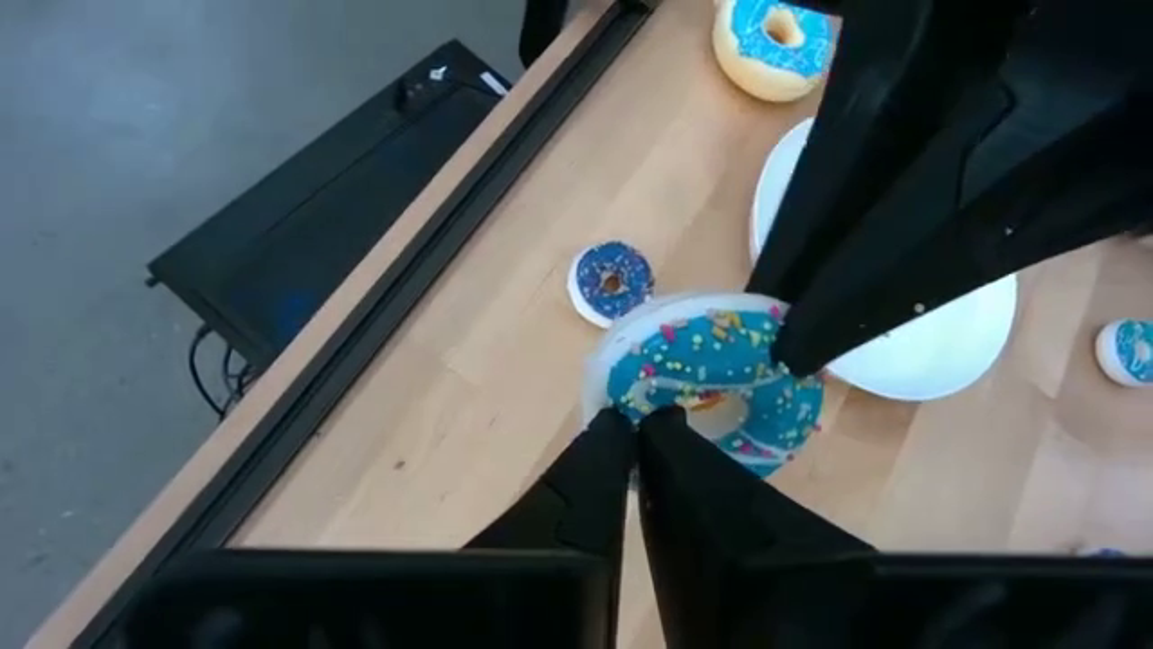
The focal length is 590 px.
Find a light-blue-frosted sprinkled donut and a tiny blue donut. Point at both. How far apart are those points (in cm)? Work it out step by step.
Light-blue-frosted sprinkled donut: pixel (770, 35), depth ≈ 38.5 cm
Tiny blue donut: pixel (609, 273), depth ≈ 32.8 cm
Difference in the image plane ≈ 19.7 cm
Depth difference = 38.5 - 32.8 = 5.7 cm
Distance = √(difference in the image plane² + depth difference²) = √(19.7² + 5.7²) = 20.5 cm
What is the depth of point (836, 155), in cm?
10.3
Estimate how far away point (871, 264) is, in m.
0.099
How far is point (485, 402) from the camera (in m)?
0.309
